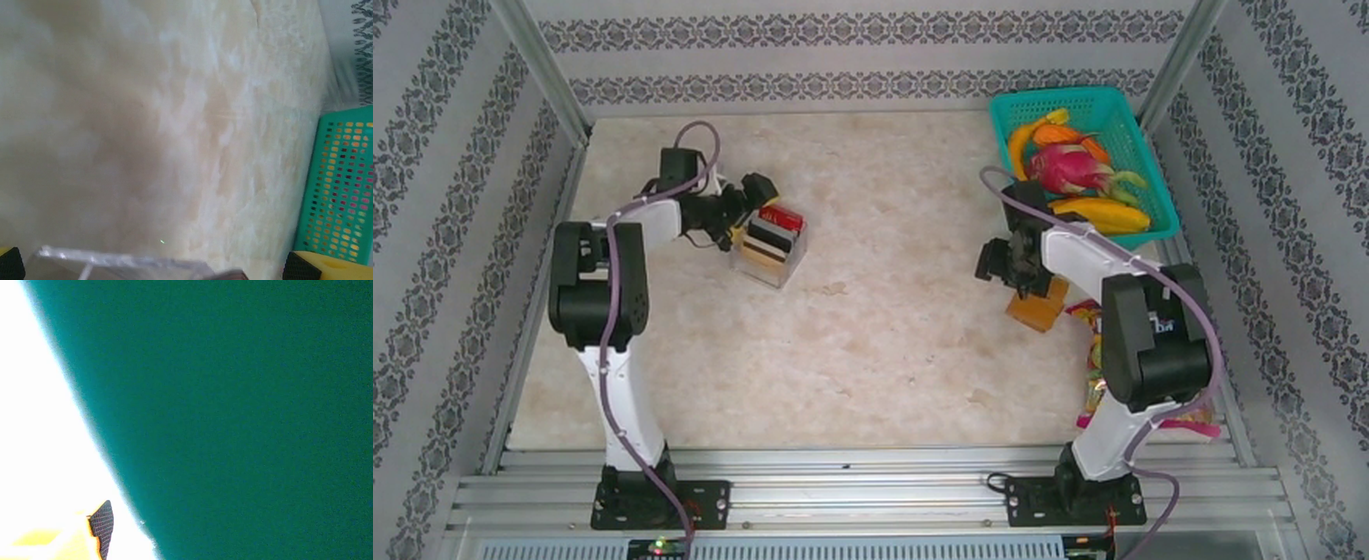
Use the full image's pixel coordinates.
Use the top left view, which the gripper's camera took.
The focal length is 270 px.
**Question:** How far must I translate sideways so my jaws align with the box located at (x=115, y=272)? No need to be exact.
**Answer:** I'd say 2 cm to the left.

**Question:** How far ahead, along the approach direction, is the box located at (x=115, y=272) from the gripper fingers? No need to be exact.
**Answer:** 3 cm from the fingertips.

